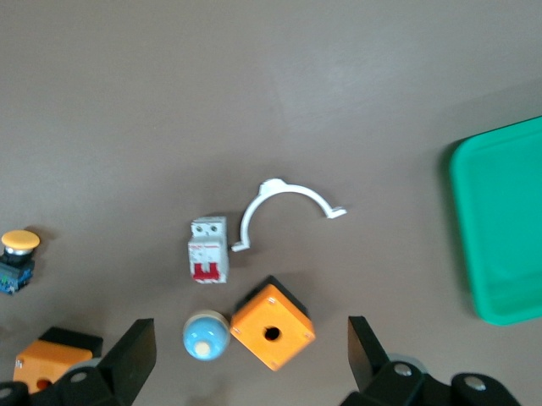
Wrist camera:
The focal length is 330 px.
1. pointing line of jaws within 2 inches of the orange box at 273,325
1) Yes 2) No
2
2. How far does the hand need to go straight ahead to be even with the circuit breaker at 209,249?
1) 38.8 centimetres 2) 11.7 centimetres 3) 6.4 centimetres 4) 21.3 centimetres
4
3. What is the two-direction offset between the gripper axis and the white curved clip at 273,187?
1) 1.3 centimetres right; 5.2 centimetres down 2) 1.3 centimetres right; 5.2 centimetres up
2
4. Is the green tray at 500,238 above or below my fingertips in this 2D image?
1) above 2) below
1
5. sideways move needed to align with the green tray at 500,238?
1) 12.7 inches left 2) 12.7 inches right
2
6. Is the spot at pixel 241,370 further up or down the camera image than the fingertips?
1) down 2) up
1
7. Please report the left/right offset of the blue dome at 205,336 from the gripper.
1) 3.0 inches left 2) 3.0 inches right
1
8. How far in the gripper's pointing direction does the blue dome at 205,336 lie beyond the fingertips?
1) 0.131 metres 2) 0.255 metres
2
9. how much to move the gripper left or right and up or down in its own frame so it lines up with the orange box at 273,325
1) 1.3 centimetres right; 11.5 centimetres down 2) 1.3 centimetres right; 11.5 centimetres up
1
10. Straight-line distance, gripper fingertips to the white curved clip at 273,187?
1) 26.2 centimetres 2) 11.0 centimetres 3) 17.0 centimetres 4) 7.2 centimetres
1
